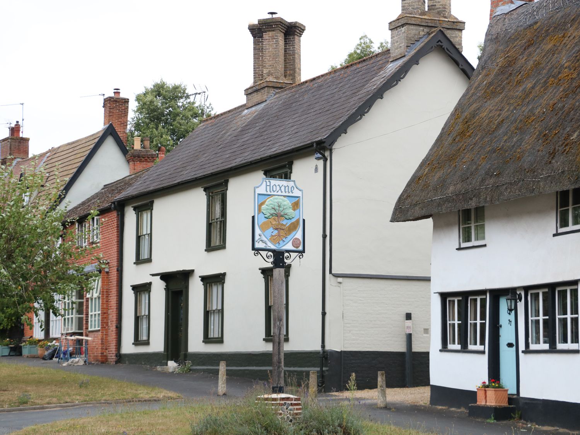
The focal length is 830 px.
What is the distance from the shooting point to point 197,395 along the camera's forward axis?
19.1m

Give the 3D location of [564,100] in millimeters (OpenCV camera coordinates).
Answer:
(4998, -2134, 15195)

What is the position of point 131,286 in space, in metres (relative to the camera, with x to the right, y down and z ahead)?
(-5.56, 2.43, 29.27)

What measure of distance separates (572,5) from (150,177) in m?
16.4

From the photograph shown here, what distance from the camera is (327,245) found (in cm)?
2066

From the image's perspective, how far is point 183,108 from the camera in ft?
188

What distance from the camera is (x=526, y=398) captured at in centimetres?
1518

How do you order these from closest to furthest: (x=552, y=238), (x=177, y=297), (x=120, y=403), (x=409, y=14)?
(x=552, y=238) < (x=120, y=403) < (x=409, y=14) < (x=177, y=297)

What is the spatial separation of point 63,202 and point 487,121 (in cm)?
2308

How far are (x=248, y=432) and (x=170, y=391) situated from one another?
28.9 ft

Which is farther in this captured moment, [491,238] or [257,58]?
[257,58]

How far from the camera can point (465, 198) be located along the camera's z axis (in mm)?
15953

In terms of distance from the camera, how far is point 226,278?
962 inches

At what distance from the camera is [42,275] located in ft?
67.2

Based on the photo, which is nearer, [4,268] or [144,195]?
[4,268]

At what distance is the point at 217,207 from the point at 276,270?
1184 centimetres

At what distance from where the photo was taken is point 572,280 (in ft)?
46.6

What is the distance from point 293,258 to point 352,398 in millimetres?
7407

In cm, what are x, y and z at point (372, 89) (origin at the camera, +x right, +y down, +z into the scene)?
(216, -337, 2188)

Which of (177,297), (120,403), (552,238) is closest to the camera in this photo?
(552,238)

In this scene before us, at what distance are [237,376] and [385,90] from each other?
889 centimetres

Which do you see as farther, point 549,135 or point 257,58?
point 257,58

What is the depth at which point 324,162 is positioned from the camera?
20.9m
